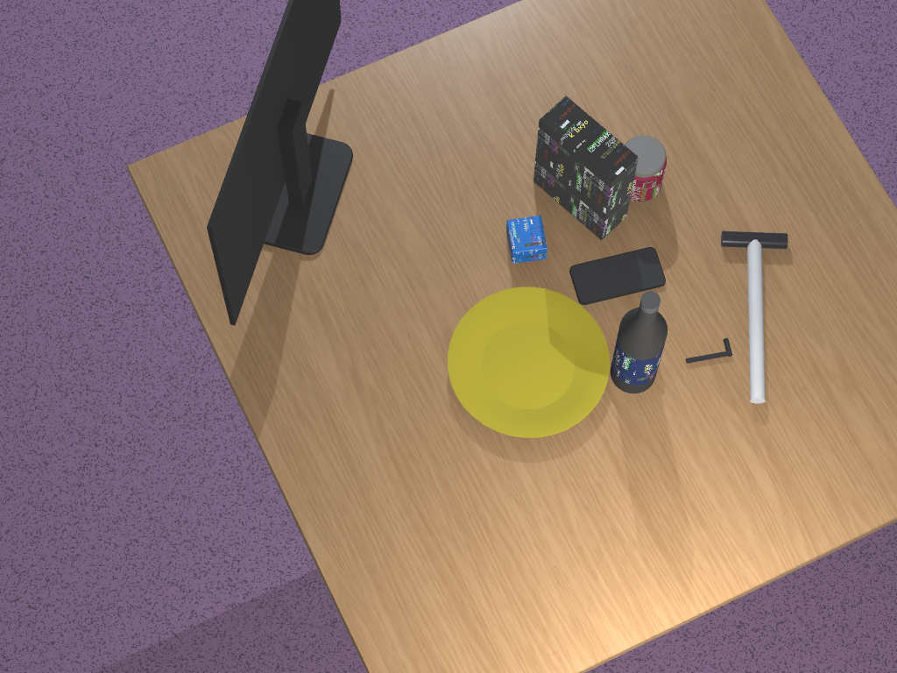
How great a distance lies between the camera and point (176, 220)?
11.372ft

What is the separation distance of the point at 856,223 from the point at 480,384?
0.71 metres

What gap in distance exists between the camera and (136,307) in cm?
420.4

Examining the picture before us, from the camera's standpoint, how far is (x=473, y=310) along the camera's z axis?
3.38m

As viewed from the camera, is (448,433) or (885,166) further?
(885,166)

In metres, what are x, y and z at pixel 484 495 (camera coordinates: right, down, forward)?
(0.059, 0.257, 3.281)

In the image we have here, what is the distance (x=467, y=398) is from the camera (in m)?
3.33

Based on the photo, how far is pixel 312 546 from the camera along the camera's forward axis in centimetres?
324.7

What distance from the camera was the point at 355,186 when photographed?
3493mm

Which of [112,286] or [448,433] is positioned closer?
[448,433]

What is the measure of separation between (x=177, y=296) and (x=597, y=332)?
3.855 feet

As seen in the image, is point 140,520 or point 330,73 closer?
point 140,520

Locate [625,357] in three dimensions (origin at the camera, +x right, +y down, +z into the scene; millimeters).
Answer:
(281, 33, 3227)

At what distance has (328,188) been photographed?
3.48 meters

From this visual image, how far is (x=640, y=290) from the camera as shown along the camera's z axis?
3413mm

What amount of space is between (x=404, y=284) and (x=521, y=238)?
0.21 m

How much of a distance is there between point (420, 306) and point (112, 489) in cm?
96.7
